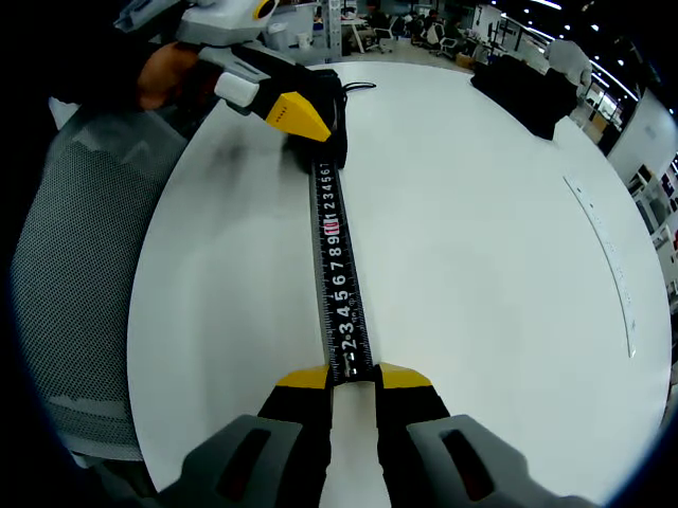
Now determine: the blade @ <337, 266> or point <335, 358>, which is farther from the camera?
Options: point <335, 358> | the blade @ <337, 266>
the blade @ <337, 266>
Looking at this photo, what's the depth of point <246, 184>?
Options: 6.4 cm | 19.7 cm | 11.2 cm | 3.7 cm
19.7 cm
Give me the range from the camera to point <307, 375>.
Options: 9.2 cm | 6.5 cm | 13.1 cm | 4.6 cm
9.2 cm
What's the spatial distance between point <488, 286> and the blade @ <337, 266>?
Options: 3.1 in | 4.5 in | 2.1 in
4.5 in
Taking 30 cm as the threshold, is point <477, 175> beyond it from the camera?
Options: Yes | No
No
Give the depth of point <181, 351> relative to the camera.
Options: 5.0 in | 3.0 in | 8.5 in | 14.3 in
5.0 in
